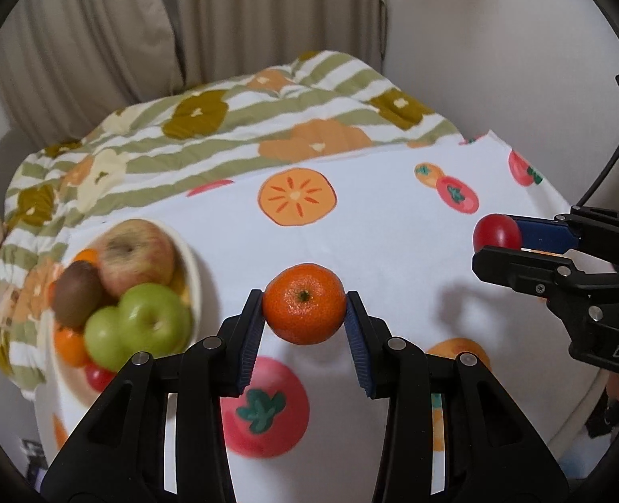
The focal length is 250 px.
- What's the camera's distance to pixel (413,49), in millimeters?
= 770
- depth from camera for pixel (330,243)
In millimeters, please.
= 227
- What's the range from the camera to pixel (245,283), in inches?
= 8.2
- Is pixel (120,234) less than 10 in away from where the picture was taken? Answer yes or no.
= yes
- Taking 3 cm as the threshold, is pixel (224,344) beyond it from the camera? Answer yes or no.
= yes
